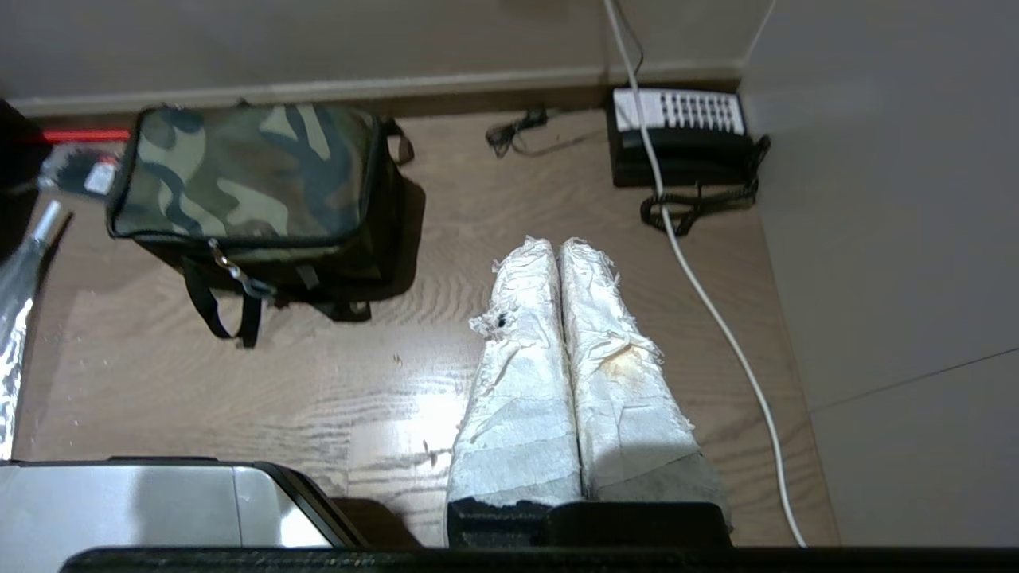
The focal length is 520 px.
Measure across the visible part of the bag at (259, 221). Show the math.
True span ≈ 29.7 cm
Edge pixels: (259, 106), (259, 320)
Span in the image = 320 - 106 = 214 px
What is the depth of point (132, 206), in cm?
61.3
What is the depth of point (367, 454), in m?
0.669
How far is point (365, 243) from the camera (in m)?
0.628
